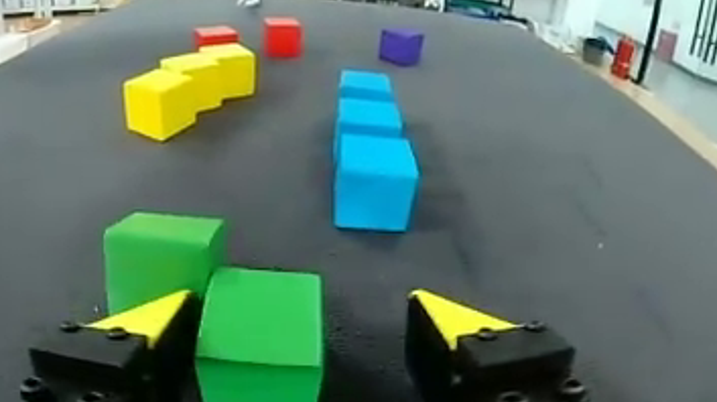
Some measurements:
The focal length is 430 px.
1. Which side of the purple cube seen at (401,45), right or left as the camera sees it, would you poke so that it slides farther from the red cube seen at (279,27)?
left
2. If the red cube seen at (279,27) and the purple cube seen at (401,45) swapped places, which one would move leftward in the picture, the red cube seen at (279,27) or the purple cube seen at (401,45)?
the purple cube
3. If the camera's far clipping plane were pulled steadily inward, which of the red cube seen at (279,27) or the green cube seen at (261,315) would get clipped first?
the red cube
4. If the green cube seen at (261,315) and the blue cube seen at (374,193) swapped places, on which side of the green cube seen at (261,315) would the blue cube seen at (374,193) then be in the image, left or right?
left
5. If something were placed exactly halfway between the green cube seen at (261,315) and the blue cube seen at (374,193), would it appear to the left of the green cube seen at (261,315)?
no
